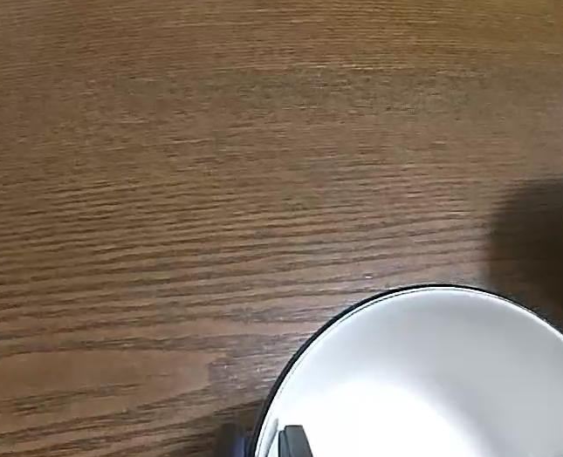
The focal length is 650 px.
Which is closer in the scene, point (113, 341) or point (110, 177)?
point (113, 341)

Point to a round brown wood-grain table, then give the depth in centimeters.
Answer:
(4, 136), 23.8 centimeters

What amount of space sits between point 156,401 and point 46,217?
7.9 centimetres

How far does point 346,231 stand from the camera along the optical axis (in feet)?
0.814

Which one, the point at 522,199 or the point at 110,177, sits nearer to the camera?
the point at 110,177

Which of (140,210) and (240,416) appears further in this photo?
(140,210)

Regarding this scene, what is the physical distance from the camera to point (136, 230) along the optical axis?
23.0cm

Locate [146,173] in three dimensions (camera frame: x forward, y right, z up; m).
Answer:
(0.243, -0.051, 0.021)

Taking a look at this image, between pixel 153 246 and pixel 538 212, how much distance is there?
0.547ft

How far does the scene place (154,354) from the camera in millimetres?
210

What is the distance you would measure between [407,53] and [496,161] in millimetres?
69

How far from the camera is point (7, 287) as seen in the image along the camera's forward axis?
0.210m

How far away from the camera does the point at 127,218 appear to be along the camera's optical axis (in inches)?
9.13

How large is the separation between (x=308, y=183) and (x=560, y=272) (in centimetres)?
11.5

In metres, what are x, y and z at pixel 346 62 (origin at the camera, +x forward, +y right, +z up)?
(0.293, 0.030, 0.077)

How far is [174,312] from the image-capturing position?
21.8 centimetres

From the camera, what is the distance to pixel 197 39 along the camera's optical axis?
0.924ft

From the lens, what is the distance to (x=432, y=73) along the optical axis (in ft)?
0.991
